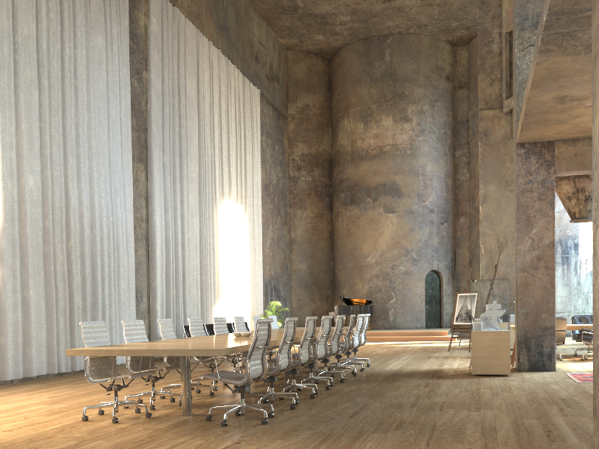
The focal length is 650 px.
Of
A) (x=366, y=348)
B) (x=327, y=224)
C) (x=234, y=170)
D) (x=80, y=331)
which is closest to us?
(x=80, y=331)

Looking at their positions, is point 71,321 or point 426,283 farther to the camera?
point 426,283

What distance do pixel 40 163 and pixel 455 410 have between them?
8.30 metres

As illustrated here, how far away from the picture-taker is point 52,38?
1210cm

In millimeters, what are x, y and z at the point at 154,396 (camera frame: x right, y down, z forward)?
(-1713, 2020, 7453)

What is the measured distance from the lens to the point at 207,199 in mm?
18299

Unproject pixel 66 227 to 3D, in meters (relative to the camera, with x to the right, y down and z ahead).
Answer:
(-4.24, 0.07, 11.98)

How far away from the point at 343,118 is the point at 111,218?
50.0 ft

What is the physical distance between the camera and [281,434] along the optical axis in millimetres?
5515

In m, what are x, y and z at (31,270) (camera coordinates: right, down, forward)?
(-4.43, 0.77, 10.78)

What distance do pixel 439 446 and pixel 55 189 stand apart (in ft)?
29.5

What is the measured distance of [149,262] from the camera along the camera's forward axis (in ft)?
49.5

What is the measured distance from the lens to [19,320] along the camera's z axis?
10372mm

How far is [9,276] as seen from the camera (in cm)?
1033

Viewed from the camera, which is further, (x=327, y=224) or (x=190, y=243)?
(x=327, y=224)

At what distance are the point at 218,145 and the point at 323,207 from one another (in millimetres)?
8830

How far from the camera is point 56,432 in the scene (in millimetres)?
5829

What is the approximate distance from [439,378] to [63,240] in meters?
7.02

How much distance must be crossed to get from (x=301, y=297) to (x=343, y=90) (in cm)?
838

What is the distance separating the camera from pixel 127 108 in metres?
14.5

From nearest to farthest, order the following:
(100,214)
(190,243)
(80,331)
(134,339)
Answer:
1. (134,339)
2. (80,331)
3. (100,214)
4. (190,243)

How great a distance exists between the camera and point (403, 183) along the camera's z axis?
25.4 metres
